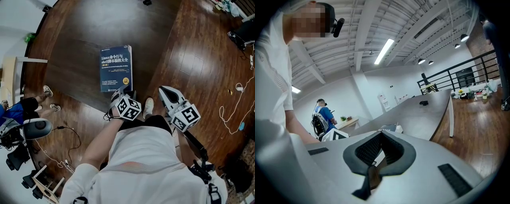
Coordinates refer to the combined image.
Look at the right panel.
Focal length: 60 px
**Question:** Estimate, in the real 3D scene, the distance from the surface at (431, 68) to the surface at (407, 69). Tell me briefly.
**Answer:** roughly 261 cm

**Question:** The surface at (376, 61) nearer to the lens than the surface at (431, 68)?
**Answer:** yep

**Question:** How far back from the lens is the surface at (407, 69)? Tell me briefly.
**Answer:** Roughly 440 cm from the viewpoint.

**Question:** depth check: the surface at (375, 93) beyond the surface at (343, 94)?
**Answer:** yep

**Question:** What's the camera's distance to the surface at (366, 107)? Answer in a sentence.
**Answer:** It's roughly 281 cm from the lens.

